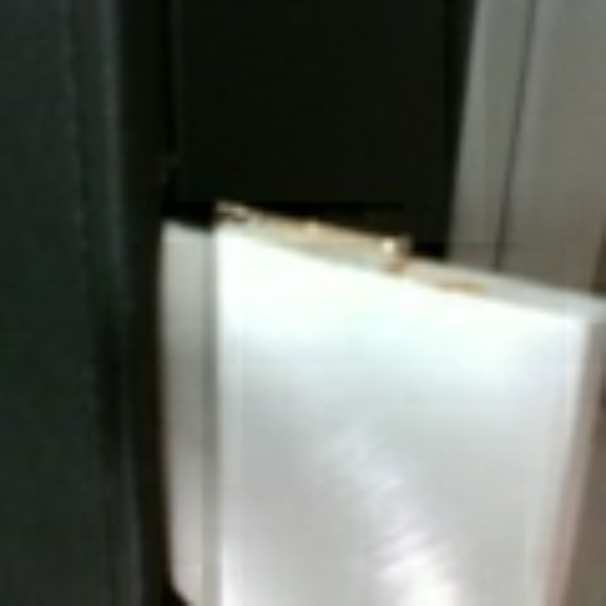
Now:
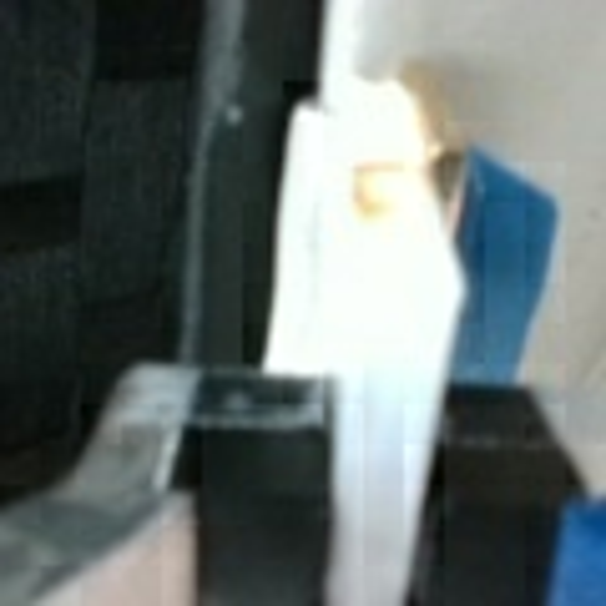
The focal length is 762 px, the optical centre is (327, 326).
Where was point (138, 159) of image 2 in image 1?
out of view
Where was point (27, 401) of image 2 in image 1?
out of view
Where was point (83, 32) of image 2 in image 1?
out of view
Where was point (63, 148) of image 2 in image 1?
out of view
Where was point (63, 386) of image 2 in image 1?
out of view
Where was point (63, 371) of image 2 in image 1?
out of view
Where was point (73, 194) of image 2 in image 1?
out of view
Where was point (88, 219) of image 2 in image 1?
out of view
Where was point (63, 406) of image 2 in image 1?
out of view
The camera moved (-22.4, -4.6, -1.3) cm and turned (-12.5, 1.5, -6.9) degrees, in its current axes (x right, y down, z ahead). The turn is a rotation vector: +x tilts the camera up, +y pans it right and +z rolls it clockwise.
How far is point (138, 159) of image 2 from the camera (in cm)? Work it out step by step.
Match in image 1: out of view, so can't triangulate
Depth ≈ 27.0 cm
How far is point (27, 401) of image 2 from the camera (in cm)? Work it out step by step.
Match in image 1: out of view, so can't triangulate
Depth ≈ 31.4 cm
